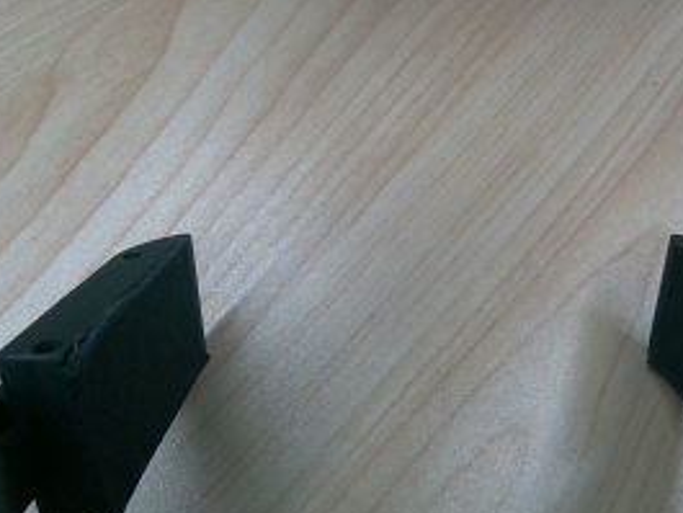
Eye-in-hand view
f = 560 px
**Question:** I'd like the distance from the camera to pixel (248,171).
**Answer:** 12.7 centimeters

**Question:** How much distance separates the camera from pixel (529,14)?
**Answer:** 14.1 centimeters

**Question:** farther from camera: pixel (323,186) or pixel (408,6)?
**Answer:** pixel (408,6)

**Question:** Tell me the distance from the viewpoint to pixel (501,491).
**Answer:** 9.7 centimeters

